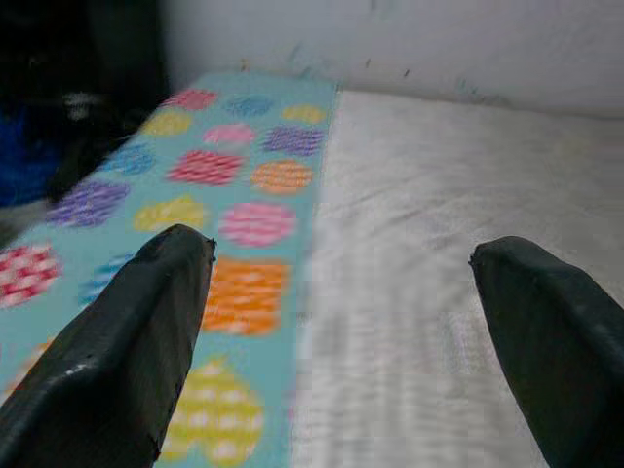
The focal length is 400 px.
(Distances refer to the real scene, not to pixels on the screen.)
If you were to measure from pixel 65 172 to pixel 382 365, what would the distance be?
812mm

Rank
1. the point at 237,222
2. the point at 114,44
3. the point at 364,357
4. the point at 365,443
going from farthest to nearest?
the point at 114,44, the point at 237,222, the point at 364,357, the point at 365,443

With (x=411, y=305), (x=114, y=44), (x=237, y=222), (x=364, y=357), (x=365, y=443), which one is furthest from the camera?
(x=114, y=44)

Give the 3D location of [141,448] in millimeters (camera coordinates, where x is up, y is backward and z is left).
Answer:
(-36, -66, 29)

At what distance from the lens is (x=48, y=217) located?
65.5 cm

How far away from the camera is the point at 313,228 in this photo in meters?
0.683

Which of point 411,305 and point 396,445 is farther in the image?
point 411,305

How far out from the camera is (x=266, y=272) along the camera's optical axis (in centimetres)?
58.8

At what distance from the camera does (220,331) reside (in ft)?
1.642

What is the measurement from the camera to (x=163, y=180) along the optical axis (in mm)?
762

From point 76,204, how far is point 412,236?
1.930 ft

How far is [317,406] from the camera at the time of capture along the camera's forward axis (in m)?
0.437

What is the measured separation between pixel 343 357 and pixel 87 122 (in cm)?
98.4

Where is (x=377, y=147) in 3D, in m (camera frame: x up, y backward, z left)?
(0.198, -0.937, -0.153)

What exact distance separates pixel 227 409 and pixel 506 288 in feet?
1.323

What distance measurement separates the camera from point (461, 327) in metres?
0.536

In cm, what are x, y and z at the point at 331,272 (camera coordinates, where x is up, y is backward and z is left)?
(-6.3, -60.4, -2.7)

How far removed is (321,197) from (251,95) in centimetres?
51.2

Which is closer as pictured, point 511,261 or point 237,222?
point 511,261

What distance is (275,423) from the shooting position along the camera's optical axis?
416mm

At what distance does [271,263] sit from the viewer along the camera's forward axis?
602 mm

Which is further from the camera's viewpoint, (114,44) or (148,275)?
(114,44)

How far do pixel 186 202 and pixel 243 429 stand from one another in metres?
0.427
